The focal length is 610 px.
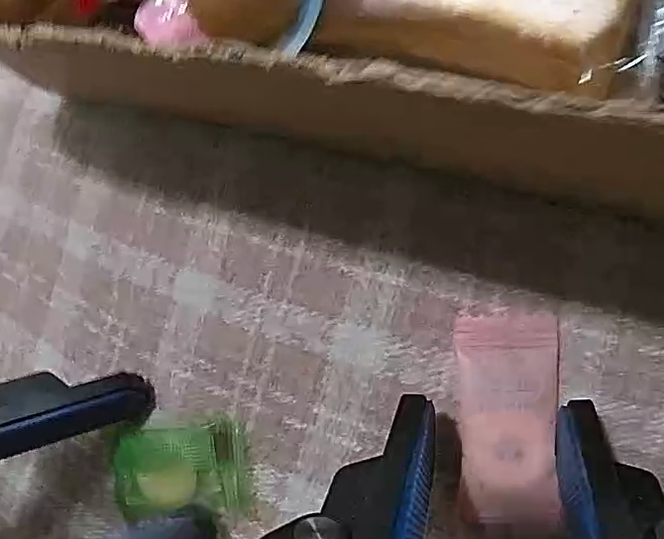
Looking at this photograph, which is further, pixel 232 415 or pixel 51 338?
pixel 51 338

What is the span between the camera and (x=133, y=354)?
0.164m

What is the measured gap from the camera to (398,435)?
107 mm

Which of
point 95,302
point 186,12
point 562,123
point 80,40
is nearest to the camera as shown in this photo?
point 562,123

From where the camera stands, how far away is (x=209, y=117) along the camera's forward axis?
0.155 metres

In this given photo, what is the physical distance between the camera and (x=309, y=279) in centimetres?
14.7

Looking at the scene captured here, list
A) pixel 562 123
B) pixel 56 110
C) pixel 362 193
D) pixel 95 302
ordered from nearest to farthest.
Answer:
pixel 562 123
pixel 362 193
pixel 95 302
pixel 56 110

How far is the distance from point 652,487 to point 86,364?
0.151m

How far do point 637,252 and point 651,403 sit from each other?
33 millimetres

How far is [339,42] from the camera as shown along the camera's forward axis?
125 millimetres

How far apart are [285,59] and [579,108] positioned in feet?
0.136

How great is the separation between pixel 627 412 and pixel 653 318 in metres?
0.021

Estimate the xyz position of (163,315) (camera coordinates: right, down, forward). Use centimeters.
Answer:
(-4.6, 1.2, 16.2)

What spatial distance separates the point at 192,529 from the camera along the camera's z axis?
0.467ft

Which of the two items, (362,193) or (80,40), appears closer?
(80,40)

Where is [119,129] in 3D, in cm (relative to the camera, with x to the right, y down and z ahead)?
(-6.9, -4.3, 18.2)

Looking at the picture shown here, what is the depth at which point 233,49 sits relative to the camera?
8.8cm

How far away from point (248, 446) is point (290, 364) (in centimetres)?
2.4

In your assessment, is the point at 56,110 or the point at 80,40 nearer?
the point at 80,40

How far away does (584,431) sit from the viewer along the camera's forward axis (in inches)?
4.01

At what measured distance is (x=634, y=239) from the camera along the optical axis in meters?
0.120

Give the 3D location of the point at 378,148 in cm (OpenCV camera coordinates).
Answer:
(0.9, -2.6, 12.9)

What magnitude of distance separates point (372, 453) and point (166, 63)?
0.301ft
